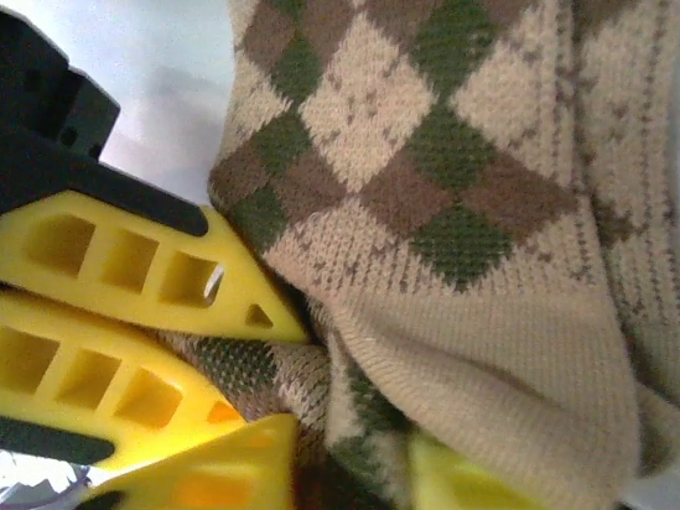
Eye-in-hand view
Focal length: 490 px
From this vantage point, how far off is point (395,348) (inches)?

3.0 inches

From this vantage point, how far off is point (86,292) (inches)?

3.6 inches

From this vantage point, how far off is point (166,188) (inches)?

7.2 inches

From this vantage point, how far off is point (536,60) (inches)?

2.5 inches

